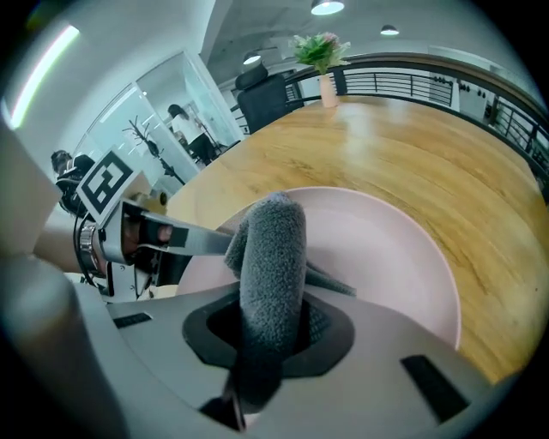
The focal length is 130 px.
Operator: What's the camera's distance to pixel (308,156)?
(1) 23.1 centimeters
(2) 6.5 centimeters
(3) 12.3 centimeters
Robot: 1
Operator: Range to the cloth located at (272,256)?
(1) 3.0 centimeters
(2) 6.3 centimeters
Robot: 2
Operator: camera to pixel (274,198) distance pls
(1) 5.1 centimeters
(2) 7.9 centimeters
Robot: 2
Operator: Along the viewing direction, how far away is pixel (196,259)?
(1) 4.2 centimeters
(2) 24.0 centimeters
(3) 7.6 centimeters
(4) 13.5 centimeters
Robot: 4
